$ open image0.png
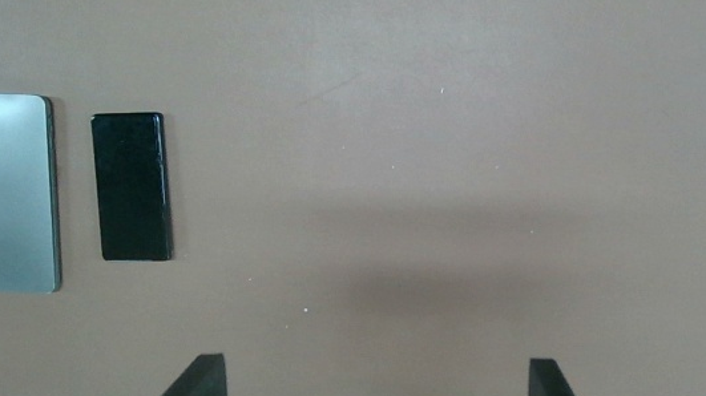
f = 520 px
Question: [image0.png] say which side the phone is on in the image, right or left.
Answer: left

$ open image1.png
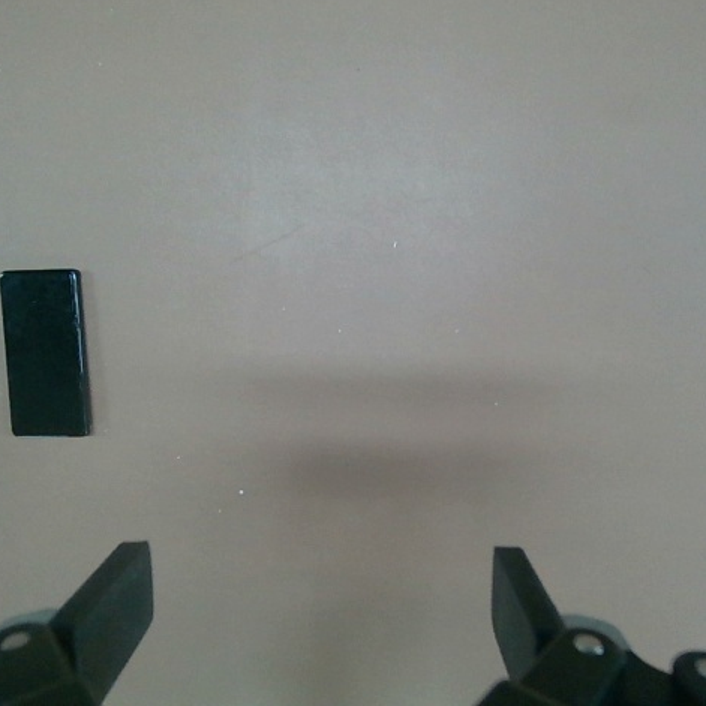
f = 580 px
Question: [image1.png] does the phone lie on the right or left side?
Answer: left

